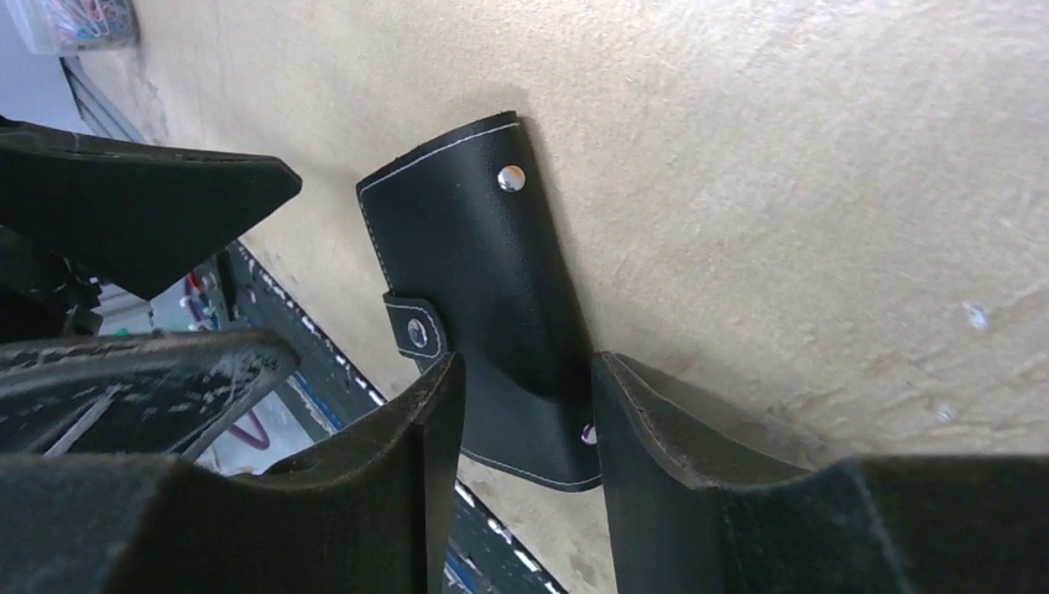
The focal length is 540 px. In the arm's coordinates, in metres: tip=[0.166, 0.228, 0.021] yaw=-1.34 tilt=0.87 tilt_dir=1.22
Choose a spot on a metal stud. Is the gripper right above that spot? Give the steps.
Metal stud: pixel (511, 173)
Where the gripper would land: (528, 360)
Gap right in the image ≈ -0.009 m
Gap up in the image ≈ 0.050 m
Image right, in the arm's axes = (cos(yaw), sin(yaw)) = (cos(-1.34), sin(-1.34)) = (0.229, -0.973)
Image up, in the arm's axes = (-sin(yaw), cos(yaw)) = (0.973, 0.229)
Move = gap right × image right + gap up × image up = -0.009 × (0.229, -0.973) + 0.050 × (0.973, 0.229) = (0.047, 0.020) m
Goal = tip + move = (0.166, 0.228) + (0.047, 0.020) = (0.213, 0.248) m
Length of the move = √(0.047² + 0.020²) = 0.051 m
Lined up (within 0.02 m)? 0.051 ≥ 0.02, so no
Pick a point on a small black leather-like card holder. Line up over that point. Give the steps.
Small black leather-like card holder: pixel (479, 300)
Where the gripper would land: (528, 360)
Gap right in the image ≈ -0.017 m
Gap up in the image ≈ 0.014 m
Image right, in the arm's axes = (cos(yaw), sin(yaw)) = (cos(-1.34), sin(-1.34)) = (0.229, -0.973)
Image up, in the arm's axes = (-sin(yaw), cos(yaw)) = (0.973, 0.229)
Move = gap right × image right + gap up × image up = -0.017 × (0.229, -0.973) + 0.014 × (0.973, 0.229) = (0.010, 0.020) m
Goal = tip + move = (0.166, 0.228) + (0.010, 0.020) = (0.176, 0.248) m
Length of the move = √(0.010² + 0.020²) = 0.022 m
Lined up before the move (within 0.02 m)? 0.022 ≥ 0.02, so no
